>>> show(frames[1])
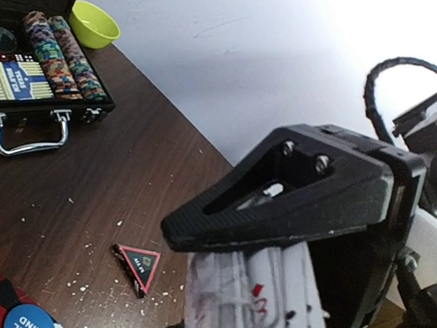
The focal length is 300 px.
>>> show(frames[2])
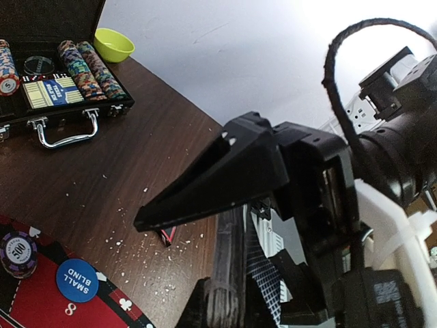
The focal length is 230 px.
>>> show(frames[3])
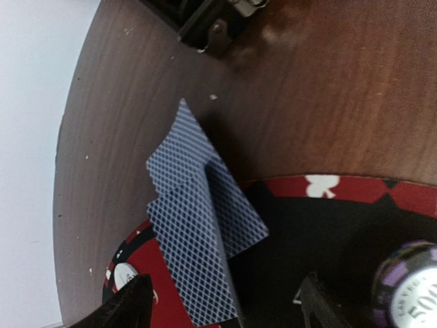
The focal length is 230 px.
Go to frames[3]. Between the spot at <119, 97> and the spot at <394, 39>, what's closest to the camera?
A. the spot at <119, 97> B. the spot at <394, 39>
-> B. the spot at <394, 39>
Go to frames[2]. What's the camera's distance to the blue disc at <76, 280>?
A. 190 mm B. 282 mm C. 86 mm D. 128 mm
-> A. 190 mm
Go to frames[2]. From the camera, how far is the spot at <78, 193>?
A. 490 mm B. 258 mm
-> B. 258 mm
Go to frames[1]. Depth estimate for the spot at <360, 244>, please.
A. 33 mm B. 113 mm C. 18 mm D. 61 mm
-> B. 113 mm
